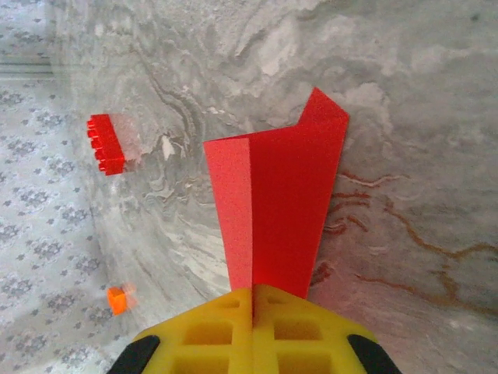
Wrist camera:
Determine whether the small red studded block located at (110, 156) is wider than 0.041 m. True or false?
False

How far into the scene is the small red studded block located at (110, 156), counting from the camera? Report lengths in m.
About 0.32 m

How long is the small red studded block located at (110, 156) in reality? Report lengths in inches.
About 3 in

